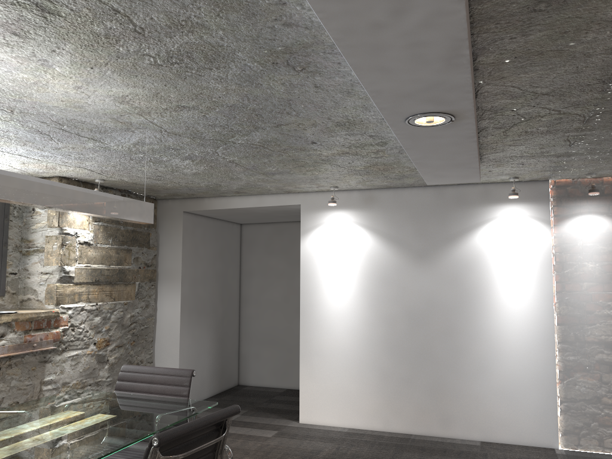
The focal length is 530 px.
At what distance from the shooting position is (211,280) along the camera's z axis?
6.01 m

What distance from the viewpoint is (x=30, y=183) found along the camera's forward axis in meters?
2.13

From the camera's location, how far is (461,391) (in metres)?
4.46

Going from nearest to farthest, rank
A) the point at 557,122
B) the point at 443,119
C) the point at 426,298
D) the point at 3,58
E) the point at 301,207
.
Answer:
the point at 3,58, the point at 443,119, the point at 557,122, the point at 426,298, the point at 301,207

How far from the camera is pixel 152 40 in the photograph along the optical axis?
71.8 inches

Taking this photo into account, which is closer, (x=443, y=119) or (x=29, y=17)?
(x=29, y=17)

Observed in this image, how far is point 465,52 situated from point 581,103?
119 cm

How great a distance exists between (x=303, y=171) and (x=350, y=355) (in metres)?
1.79

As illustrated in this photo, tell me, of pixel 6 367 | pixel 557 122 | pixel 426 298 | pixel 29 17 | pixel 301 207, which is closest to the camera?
pixel 29 17

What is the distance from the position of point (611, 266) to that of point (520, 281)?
2.21 meters

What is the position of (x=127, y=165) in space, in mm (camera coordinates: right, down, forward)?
(-1317, -468, 3898)

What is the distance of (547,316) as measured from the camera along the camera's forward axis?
429 centimetres

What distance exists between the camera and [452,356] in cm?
450

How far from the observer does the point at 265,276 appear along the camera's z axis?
660cm

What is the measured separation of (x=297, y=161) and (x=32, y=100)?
69.2 inches

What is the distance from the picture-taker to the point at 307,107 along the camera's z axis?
2539 millimetres

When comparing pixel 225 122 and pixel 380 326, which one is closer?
pixel 225 122

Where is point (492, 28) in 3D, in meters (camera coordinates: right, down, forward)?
(0.60, -0.65, 1.72)

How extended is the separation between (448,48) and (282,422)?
413cm

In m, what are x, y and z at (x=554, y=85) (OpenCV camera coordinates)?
(1.04, -0.61, 2.22)

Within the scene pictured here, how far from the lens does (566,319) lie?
11.7 feet

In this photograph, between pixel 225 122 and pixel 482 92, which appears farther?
pixel 225 122

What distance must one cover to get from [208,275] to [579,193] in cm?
403
